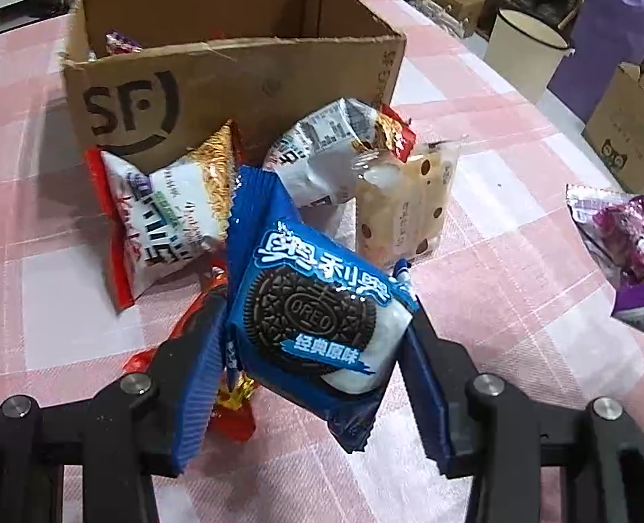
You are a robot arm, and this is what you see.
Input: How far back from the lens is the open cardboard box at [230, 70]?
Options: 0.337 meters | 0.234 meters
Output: 0.234 meters
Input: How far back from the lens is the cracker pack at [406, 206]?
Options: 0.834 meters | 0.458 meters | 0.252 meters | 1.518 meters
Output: 0.252 meters
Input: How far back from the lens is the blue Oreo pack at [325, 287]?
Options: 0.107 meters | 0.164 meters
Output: 0.107 meters
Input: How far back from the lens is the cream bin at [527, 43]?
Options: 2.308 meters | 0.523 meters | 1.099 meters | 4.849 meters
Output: 1.099 meters
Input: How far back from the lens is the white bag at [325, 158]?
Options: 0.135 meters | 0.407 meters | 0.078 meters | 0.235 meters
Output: 0.235 meters
